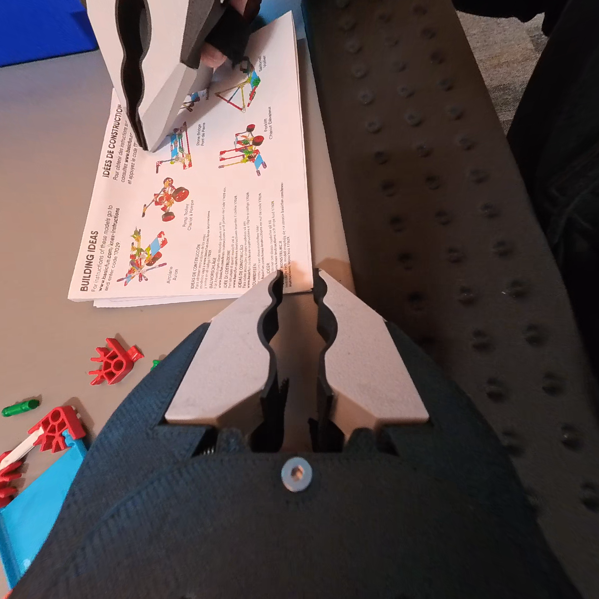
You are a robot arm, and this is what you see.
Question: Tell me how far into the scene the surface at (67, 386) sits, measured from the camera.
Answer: 15.5 centimeters

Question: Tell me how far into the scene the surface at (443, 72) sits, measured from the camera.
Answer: 15.4 centimeters

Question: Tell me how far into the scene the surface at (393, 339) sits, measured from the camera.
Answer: 8.7 centimeters

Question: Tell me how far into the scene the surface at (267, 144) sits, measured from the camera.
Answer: 17.4 centimeters

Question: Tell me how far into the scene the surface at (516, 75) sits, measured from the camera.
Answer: 110.9 centimeters

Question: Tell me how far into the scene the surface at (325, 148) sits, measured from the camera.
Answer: 17.3 centimeters

